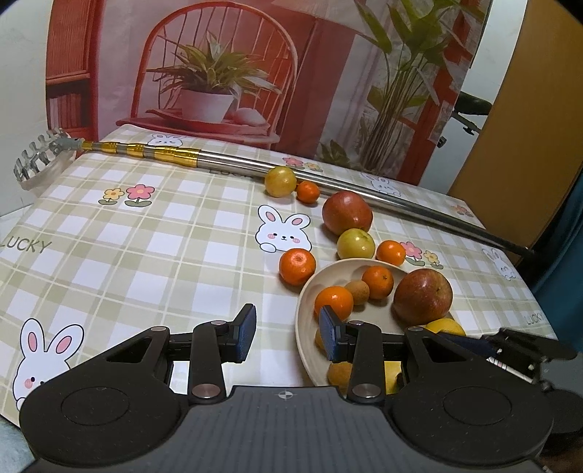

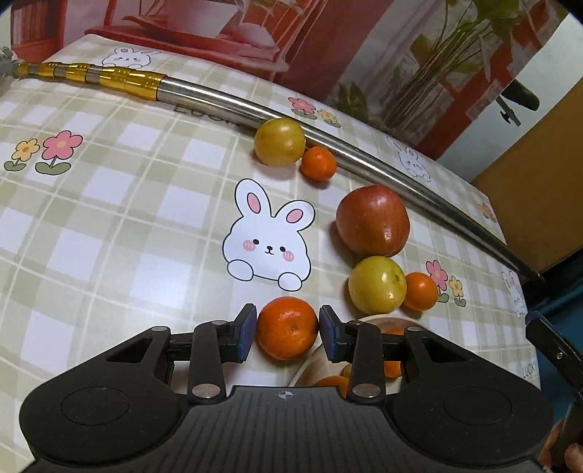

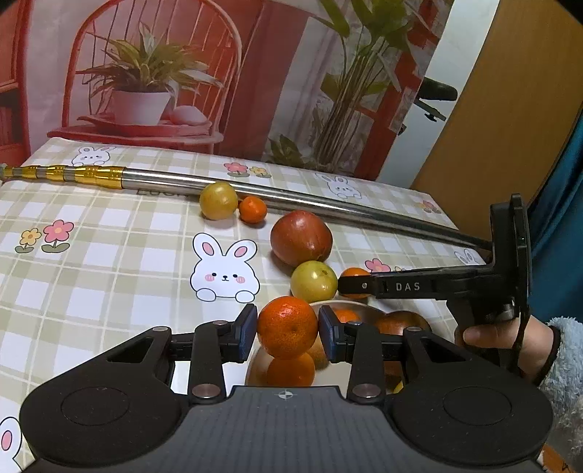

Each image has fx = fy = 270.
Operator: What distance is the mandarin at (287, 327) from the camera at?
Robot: 5.4 inches.
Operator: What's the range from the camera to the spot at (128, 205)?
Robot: 11.9 inches.
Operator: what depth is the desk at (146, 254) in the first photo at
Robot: 10.5 inches.
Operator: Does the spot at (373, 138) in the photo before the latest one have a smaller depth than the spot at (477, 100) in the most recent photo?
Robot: Yes.
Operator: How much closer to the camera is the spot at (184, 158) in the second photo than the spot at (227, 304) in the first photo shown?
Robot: 1.3 inches.
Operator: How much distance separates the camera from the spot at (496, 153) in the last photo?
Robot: 19.9 inches.
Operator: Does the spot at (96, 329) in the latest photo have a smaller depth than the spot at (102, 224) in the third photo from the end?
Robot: Yes.
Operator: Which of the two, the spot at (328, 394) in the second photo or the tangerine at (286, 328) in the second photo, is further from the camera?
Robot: The tangerine at (286, 328) in the second photo.
